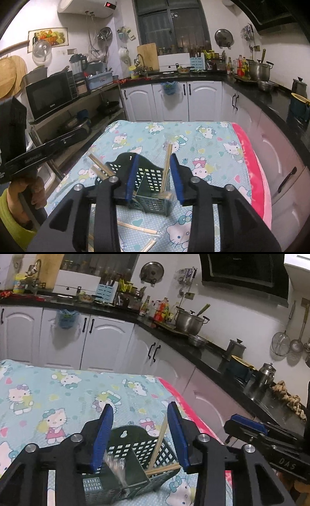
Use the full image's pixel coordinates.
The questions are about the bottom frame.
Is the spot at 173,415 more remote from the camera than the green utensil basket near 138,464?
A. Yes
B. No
B

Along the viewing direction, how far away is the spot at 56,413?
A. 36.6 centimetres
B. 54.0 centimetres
A

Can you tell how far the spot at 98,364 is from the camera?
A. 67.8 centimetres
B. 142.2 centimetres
B

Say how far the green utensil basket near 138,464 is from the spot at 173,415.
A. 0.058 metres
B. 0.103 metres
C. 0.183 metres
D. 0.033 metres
C

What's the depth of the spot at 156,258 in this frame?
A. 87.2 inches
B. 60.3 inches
B

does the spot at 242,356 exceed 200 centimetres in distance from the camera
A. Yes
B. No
B

